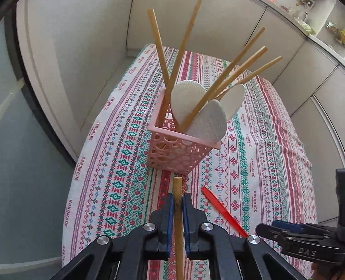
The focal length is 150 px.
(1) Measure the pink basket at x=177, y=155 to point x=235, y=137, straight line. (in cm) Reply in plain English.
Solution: In the real scene, the pink basket at x=177, y=155 and point x=235, y=137 are separated by 18.3cm, point to point.
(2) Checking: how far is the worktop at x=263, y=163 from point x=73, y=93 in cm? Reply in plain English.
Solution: The distance separating the worktop at x=263, y=163 and point x=73, y=93 is roughly 65.3cm.
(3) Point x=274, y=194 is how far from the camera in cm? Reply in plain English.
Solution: The depth of point x=274, y=194 is 25.9cm.
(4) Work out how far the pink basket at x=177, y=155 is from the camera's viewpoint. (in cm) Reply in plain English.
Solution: The z-distance from the camera to the pink basket at x=177, y=155 is 19.1cm.
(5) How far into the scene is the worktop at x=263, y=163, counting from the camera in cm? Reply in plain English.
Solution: Relative to the camera, the worktop at x=263, y=163 sits at a depth of 29.6cm.
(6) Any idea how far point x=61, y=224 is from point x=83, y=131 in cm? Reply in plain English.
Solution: The distance of point x=61, y=224 from point x=83, y=131 is about 43.0cm.
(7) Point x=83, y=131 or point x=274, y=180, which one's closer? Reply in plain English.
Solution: Comparing point x=274, y=180 with point x=83, y=131, the nearer to the camera is point x=274, y=180.
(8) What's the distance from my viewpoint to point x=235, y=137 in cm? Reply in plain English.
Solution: The depth of point x=235, y=137 is 31.5cm.
